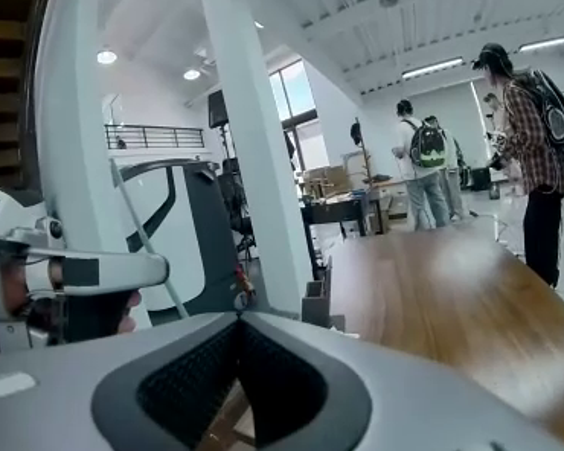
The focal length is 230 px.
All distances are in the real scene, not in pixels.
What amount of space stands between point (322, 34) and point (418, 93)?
11.251ft

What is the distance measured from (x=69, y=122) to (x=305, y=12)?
8.589 feet

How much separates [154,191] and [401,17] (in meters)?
3.53

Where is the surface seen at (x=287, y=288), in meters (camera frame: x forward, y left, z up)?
(1.361, -0.036, -0.373)

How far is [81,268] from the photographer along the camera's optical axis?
0.395 ft

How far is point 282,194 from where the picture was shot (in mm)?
1251

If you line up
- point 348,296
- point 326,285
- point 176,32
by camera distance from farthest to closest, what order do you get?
point 176,32
point 348,296
point 326,285

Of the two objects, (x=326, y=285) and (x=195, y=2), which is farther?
(x=195, y=2)

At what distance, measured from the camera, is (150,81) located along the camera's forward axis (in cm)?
528.8

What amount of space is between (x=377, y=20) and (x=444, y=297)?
3.36 meters

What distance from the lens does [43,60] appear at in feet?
2.84

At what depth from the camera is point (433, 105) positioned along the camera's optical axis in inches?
172.62

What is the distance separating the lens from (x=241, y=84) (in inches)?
45.10

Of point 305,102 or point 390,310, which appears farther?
point 305,102

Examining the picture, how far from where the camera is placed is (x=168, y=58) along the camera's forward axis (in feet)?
16.01

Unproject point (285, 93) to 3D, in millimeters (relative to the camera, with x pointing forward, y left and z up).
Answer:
(6400, -224, 4000)

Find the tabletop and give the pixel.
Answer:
[465,303]

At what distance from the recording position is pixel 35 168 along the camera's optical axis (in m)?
1.30
